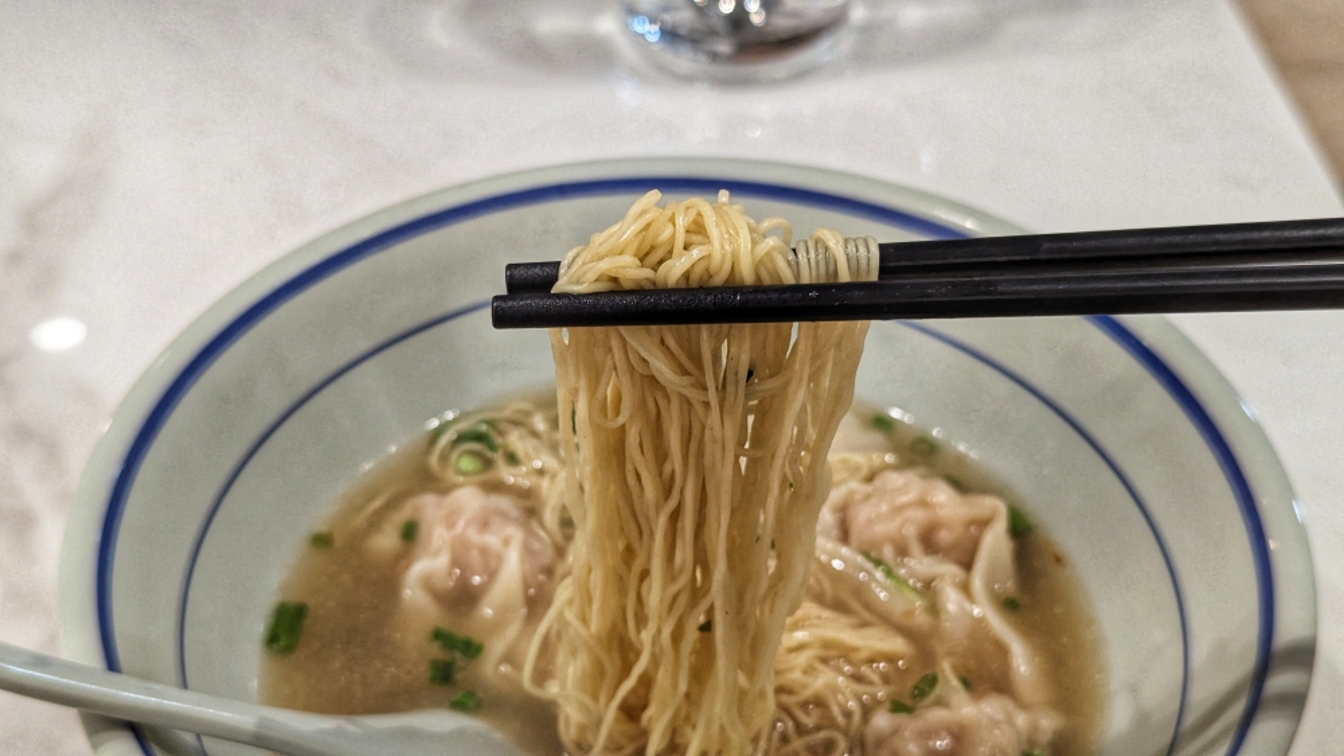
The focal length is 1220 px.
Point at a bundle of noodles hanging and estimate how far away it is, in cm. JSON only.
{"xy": [690, 482], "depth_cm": 17.1}
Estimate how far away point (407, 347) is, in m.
0.24
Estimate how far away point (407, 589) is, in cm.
22.4
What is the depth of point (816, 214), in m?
0.23
